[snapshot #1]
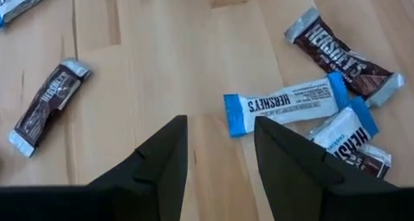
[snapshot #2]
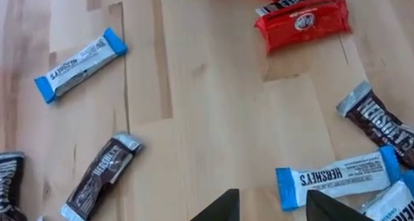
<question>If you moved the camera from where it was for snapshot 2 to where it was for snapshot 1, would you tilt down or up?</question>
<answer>down</answer>
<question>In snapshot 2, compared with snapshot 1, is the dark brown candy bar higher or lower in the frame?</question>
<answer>lower</answer>
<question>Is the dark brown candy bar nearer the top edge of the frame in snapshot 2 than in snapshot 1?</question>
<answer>no</answer>
